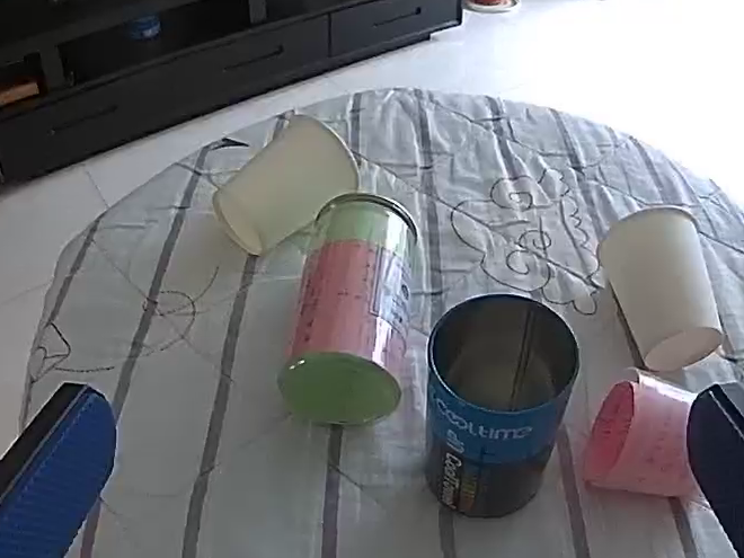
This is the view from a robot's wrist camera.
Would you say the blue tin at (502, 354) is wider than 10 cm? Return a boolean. false
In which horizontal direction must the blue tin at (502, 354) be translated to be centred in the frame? left
